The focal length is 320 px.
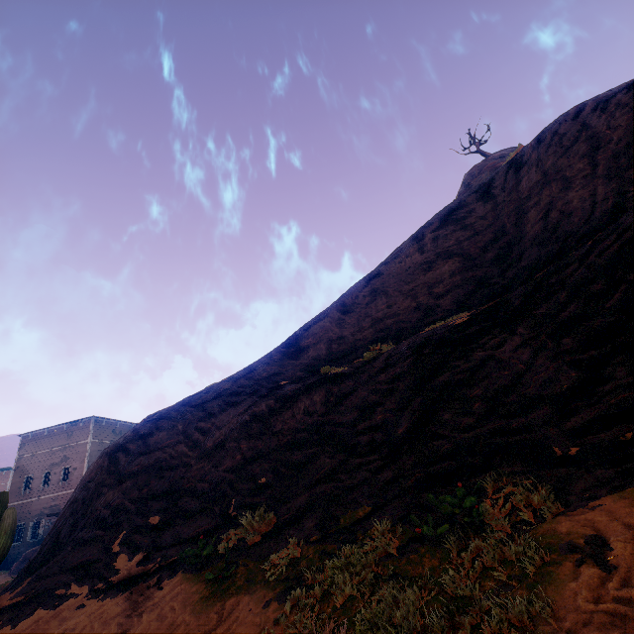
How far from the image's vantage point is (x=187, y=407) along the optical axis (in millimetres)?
13320

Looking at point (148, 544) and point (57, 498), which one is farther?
point (57, 498)

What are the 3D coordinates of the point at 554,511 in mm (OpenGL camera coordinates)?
(2506, -2056, -3348)

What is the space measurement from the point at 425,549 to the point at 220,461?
713 centimetres

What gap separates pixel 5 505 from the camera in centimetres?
909

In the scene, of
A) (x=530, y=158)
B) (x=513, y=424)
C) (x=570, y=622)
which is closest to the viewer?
(x=570, y=622)

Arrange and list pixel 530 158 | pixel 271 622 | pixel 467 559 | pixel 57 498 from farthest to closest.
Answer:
1. pixel 57 498
2. pixel 530 158
3. pixel 271 622
4. pixel 467 559

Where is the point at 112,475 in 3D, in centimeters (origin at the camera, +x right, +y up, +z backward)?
(-696, -541, -1078)

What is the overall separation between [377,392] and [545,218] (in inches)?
302

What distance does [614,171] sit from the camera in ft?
26.3

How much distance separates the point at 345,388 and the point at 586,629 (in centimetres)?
749

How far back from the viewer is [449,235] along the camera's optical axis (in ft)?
44.8

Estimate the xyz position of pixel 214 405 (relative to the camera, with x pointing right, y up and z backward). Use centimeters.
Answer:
(-409, -353, -1263)

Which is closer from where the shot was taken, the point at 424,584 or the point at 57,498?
the point at 424,584

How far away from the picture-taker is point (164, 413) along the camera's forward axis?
13516mm

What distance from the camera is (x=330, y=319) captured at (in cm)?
1502

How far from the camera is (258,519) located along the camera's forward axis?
6090 millimetres

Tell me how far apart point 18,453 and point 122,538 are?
33.9 metres

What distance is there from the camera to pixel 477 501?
4.19 meters

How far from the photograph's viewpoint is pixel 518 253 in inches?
420

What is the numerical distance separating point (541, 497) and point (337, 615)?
2.62m

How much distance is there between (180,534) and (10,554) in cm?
3316

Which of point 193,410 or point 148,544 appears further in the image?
point 193,410
